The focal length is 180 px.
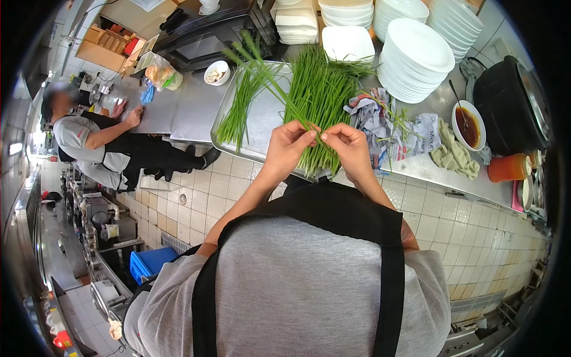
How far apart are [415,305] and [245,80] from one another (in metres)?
0.72

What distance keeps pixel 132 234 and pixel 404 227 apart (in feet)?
10.02

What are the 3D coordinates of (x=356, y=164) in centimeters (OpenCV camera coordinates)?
(13.0, -3.5, 28.5)

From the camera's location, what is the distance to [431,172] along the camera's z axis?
0.42m

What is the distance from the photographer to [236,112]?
57.2 centimetres

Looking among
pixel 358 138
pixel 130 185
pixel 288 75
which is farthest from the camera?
pixel 130 185

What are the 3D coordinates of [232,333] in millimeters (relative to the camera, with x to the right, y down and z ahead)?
(-44, 141, 129)

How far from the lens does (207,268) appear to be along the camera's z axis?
0.642ft

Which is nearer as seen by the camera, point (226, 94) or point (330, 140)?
point (330, 140)

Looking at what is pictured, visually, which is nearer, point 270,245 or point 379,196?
point 270,245

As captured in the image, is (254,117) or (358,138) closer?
(358,138)

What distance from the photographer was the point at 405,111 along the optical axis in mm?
432

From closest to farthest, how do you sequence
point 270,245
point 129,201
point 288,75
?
point 270,245 < point 288,75 < point 129,201

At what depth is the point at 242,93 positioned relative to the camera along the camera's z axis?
0.57 m

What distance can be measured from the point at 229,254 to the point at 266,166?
15.6cm

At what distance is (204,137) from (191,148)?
1.25 meters

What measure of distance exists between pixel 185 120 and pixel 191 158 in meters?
1.09

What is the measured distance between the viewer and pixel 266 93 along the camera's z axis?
1.826ft

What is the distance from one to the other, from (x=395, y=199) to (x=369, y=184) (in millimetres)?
1182

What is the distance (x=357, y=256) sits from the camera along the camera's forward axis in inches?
7.20

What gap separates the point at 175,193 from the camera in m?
1.82

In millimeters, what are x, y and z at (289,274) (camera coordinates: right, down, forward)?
(12, 96, 183)

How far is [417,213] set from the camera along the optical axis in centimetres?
112.8
